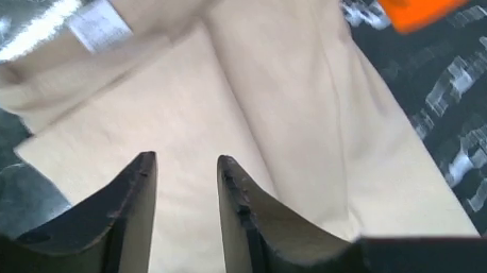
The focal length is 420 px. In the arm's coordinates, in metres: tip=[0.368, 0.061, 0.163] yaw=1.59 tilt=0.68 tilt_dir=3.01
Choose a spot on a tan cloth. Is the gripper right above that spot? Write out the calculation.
Tan cloth: pixel (244, 66)
Spot straight below the gripper: (164, 99)
Error right in the picture ≈ 0.058 m
Error up in the picture ≈ 0.023 m
Picture right, in the arm's axes = (cos(yaw), sin(yaw)) = (cos(1.59), sin(1.59)) = (-0.019, 1.000)
Picture up, in the arm's axes = (-sin(yaw), cos(yaw)) = (-1.000, -0.019)
Move = error right × picture right + error up × picture up = 0.058 × (-0.019, 1.000) + 0.023 × (-1.000, -0.019) = (-0.024, 0.058) m
Target = tip + move = (0.368, 0.061) + (-0.024, 0.058) = (0.344, 0.119) m
Length of the move = √((-0.024)² + 0.058²) = 0.063 m
Lined up (within 0.02 m)? 0.063 ≥ 0.02, so no
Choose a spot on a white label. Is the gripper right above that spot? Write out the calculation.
White label: pixel (99, 26)
Spot straight below the gripper: (164, 99)
Error right in the picture ≈ -0.043 m
Error up in the picture ≈ 0.050 m
Picture right, in the arm's axes = (cos(yaw), sin(yaw)) = (cos(1.59), sin(1.59)) = (-0.019, 1.000)
Picture up, in the arm's axes = (-sin(yaw), cos(yaw)) = (-1.000, -0.019)
Move = error right × picture right + error up × picture up = -0.043 × (-0.019, 1.000) + 0.050 × (-1.000, -0.019) = (-0.049, -0.044) m
Target = tip + move = (0.368, 0.061) + (-0.049, -0.044) = (0.319, 0.017) m
Length of the move = √((-0.049)² + (-0.044)²) = 0.066 m
Lined up (within 0.02 m)? 0.066 ≥ 0.02, so no
